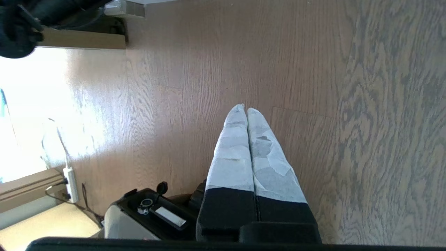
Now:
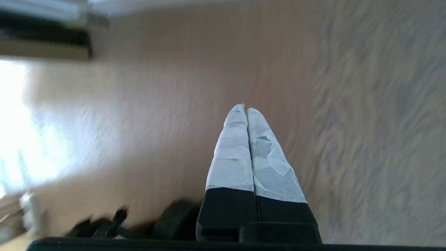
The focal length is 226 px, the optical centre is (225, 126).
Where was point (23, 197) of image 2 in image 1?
[64, 170]
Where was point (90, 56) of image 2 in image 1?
[126, 42]
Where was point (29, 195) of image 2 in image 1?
[70, 167]
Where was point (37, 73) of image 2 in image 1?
[77, 57]
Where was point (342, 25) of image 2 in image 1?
[377, 18]
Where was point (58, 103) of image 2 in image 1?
[95, 85]
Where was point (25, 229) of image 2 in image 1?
[68, 197]
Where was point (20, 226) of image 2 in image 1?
[65, 194]
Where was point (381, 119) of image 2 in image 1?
[409, 110]
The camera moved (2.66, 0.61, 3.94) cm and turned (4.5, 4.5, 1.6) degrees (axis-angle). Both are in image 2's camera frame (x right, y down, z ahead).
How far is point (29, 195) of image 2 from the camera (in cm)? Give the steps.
In image 1: (70, 167)
Lens distortion: small
With the camera's turn undone = (70, 167) rotated by (-4.5, -4.5, -1.6) degrees = (41, 194)
Shift in x = 41 − 29 = 12 px
Pixels from centre = 41 − 225 = -184 px
Depth = (focal length × move right − pixels from centre × move ahead) / shift = (226 × 2.66 − (-184) × 3.94) / 12 = (601.16 − (-724.96)) / 12 = 1326.12 / 12 = 110.5 cm
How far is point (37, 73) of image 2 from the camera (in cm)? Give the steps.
In image 1: (77, 57)
Lens distortion: small
With the camera's turn undone = (77, 57) rotated by (-4.5, -4.5, -1.6) degrees = (52, 77)
Shift in x = 52 − 37 = 15 px
Pixels from centre = 52 − 225 = -173 px
Depth = (focal length × move right − pixels from centre × move ahead) / shift = (226 × 2.66 − (-173) × 3.94) / 15 = (601.16 − (-681.62)) / 15 = 1282.78 / 15 = 85.5 cm
